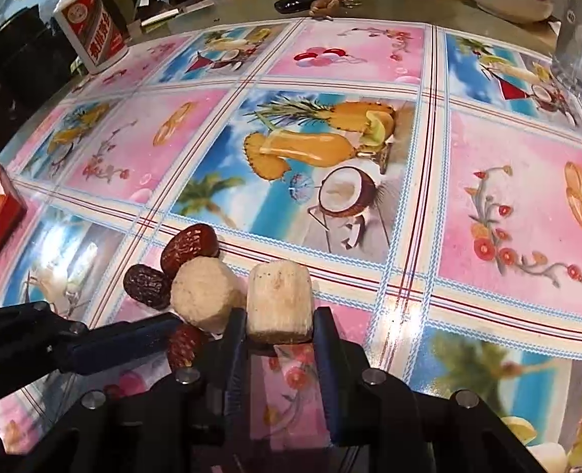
(1) the surface at <248, 301> further than 6.5 centimetres from cam
Return a boolean.
Solution: true
(2) Guess how far the surface at <453, 14> is from the lens. Roughly is fine. Don't use digits.
Solution: twenty-seven centimetres
(3) Is it the case that the surface at <310, 471> is closer to the camera than the surface at <12, 272>? Return a boolean.
Solution: true
(4) The surface at <276, 25> or the surface at <87, 275>: which one is farther away from the camera?
Solution: the surface at <276, 25>
(5) Give me the direct distance from the surface at <453, 14> to the surface at <12, 272>. Roughly is fine. Don't use digits.
Solution: fifty-five centimetres
(6) From the camera's point of view, is the surface at <454, 194> more than 32 centimetres away? Return a boolean.
Solution: false
(7) Find the distance between the surface at <248, 301> and the surface at <87, 275>. Roughly is fine. Don't use digits.
Solution: twelve centimetres
(8) Quick check: how far is the surface at <310, 471> from the surface at <454, 194>? Roughly is fine. Don't use digits.
Solution: fifteen centimetres
